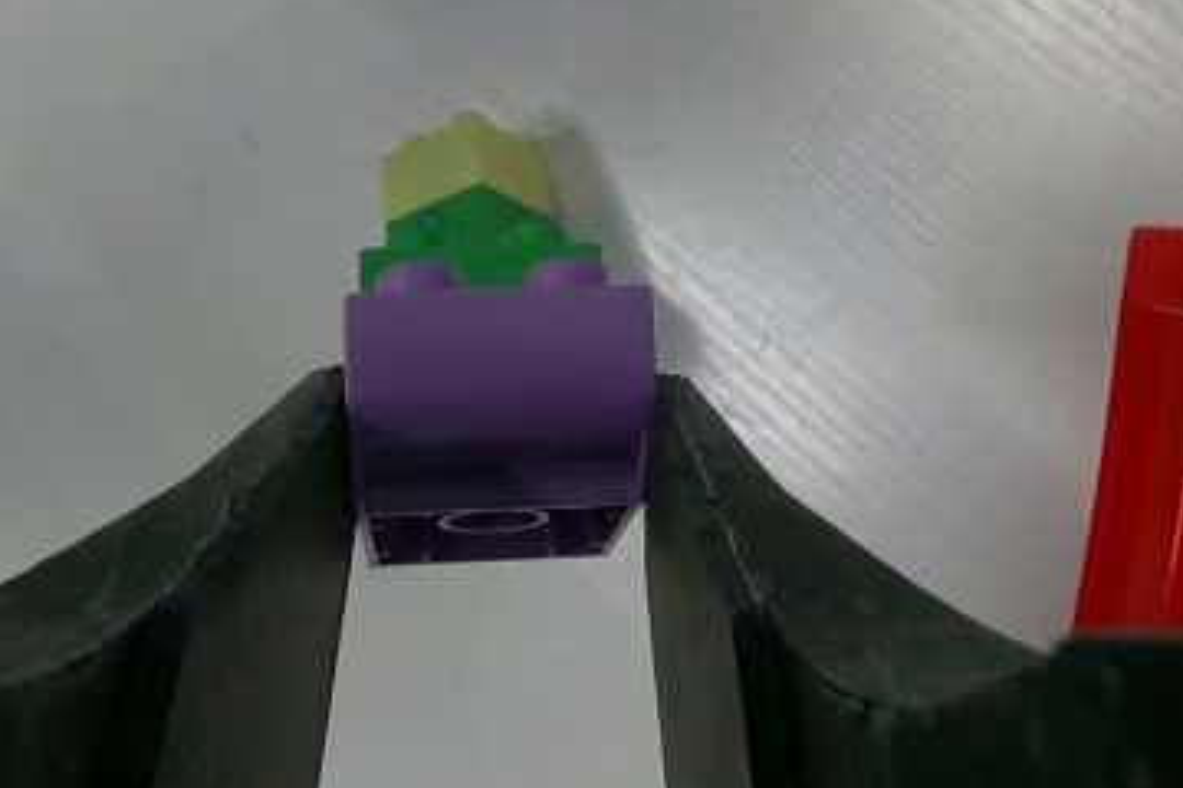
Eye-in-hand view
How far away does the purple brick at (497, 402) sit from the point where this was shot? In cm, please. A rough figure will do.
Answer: Measured from the camera, the purple brick at (497, 402) is 13cm away.
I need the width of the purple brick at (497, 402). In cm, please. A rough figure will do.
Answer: In reality, the purple brick at (497, 402) is 3cm wide.
